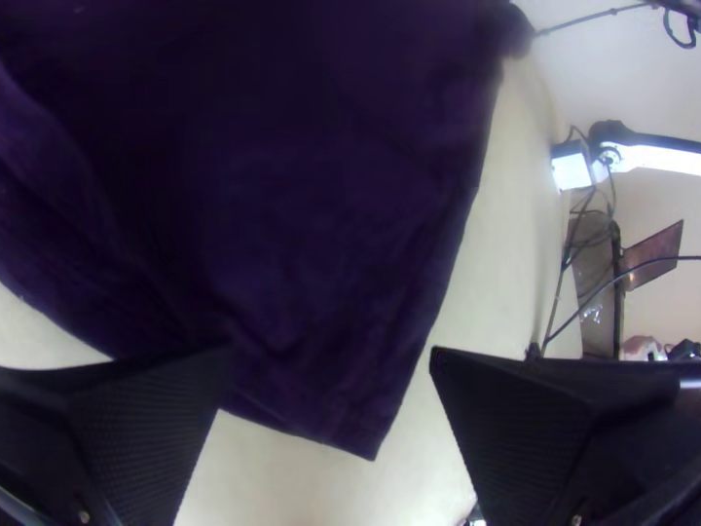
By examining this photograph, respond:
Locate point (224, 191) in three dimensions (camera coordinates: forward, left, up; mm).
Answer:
(116, 46, 27)

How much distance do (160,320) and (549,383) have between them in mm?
113

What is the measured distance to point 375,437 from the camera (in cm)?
16.1

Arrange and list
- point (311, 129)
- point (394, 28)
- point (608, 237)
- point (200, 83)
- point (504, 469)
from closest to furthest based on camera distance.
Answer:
point (504, 469) → point (200, 83) → point (311, 129) → point (394, 28) → point (608, 237)

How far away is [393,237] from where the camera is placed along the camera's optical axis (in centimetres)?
17.4

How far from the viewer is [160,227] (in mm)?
101

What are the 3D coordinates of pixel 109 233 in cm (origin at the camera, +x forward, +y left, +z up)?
(8.8, 7.7, 1.0)

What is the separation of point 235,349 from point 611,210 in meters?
0.997

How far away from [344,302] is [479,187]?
6.58 inches

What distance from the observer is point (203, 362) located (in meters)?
0.082

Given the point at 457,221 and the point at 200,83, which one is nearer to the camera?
the point at 200,83

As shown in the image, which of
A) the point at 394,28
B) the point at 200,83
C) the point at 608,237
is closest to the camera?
the point at 200,83

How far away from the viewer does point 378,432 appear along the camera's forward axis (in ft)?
0.534

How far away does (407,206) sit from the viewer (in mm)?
180

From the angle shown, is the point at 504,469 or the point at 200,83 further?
the point at 200,83

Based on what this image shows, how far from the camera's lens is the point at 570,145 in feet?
1.400

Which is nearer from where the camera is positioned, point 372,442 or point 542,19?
point 372,442

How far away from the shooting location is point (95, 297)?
8.5cm

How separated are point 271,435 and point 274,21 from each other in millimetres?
192

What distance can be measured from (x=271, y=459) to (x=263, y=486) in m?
0.014

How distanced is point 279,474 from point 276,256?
9.6 centimetres

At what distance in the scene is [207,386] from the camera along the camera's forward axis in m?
0.085

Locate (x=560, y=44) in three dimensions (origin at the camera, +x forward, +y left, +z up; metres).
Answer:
(0.855, -0.785, 0.801)
